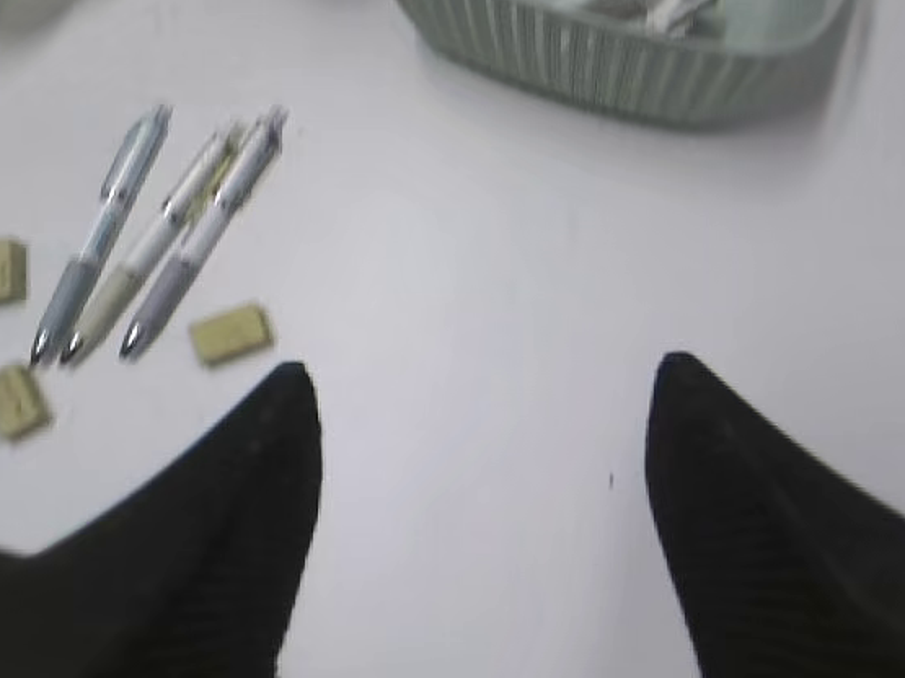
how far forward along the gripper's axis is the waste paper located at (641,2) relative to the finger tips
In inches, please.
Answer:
11.9 inches
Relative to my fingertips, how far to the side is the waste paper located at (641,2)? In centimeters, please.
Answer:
right 8.1 centimeters
